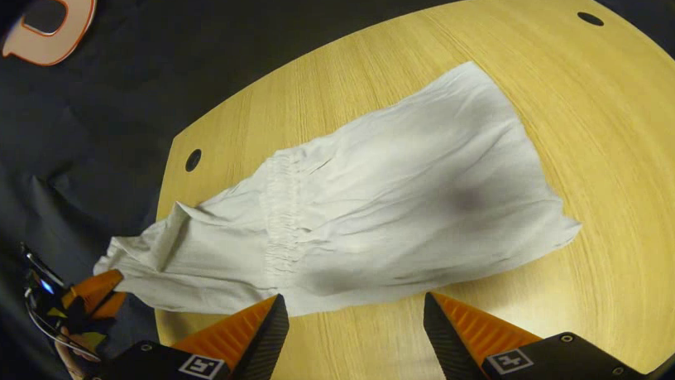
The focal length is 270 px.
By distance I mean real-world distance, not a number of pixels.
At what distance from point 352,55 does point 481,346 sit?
1.576ft

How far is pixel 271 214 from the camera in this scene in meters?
0.29

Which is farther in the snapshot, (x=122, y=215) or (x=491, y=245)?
(x=122, y=215)

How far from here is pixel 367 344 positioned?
8.85 inches

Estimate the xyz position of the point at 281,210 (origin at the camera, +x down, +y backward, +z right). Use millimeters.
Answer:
(26, -287, -62)

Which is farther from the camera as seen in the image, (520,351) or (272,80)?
(272,80)

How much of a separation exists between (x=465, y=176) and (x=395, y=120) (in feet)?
0.36

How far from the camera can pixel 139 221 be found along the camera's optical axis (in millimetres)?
670

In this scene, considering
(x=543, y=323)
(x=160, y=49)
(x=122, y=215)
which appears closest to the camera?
(x=543, y=323)

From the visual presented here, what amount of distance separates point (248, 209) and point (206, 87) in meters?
0.35

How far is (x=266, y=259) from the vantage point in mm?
270

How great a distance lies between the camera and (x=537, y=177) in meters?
0.16

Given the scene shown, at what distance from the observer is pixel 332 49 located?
441mm

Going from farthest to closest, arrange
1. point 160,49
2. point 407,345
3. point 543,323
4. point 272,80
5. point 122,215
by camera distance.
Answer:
point 122,215 → point 272,80 → point 160,49 → point 407,345 → point 543,323

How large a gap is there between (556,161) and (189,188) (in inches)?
24.27

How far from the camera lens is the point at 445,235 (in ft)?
0.60

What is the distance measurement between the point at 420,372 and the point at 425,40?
506 mm

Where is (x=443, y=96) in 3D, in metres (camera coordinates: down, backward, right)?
(-0.111, -0.246, 0.110)

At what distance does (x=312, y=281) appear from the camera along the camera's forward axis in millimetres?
238

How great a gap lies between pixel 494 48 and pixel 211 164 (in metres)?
0.55

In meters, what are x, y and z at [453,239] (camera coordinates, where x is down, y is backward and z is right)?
(0.042, -0.179, 0.085)

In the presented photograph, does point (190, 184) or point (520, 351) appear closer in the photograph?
point (520, 351)

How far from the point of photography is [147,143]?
572mm
